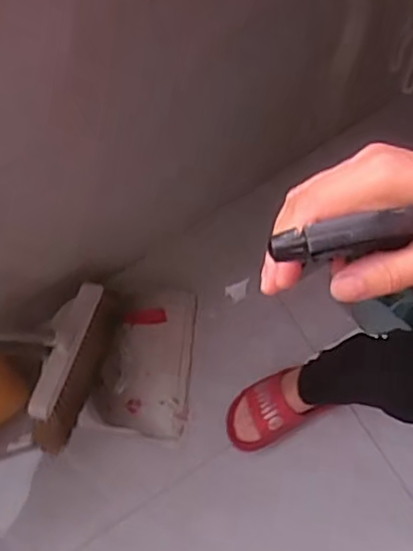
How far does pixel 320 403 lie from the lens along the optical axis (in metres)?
1.163

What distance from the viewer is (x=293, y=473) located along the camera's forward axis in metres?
1.256

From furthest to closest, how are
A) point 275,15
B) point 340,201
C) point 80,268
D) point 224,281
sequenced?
point 224,281, point 80,268, point 275,15, point 340,201

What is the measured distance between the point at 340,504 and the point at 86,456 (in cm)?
48.5

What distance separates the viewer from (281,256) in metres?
0.294

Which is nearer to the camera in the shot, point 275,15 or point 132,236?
point 275,15

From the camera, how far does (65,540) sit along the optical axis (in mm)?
1244

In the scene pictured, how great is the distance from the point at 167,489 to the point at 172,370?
0.220 meters

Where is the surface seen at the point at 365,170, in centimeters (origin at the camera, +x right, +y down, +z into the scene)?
(7.7, -5.1, 30.5)

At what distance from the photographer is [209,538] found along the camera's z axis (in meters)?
1.263

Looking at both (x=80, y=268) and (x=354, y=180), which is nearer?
(x=354, y=180)

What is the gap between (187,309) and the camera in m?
1.316

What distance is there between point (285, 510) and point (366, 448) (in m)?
0.193

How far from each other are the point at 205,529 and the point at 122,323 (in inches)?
16.60

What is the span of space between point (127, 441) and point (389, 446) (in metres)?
0.497

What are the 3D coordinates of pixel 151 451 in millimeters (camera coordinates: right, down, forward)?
(-101, 331, 1262)

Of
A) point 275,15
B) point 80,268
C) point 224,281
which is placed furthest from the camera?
point 224,281

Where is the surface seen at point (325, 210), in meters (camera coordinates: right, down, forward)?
(0.057, -0.031, 0.305)

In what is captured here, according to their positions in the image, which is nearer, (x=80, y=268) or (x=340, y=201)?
(x=340, y=201)

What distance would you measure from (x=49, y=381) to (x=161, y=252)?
35.2cm

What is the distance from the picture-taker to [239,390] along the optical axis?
129.9 cm

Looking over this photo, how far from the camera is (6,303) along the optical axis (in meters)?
1.185

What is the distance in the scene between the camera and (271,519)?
1.260 metres
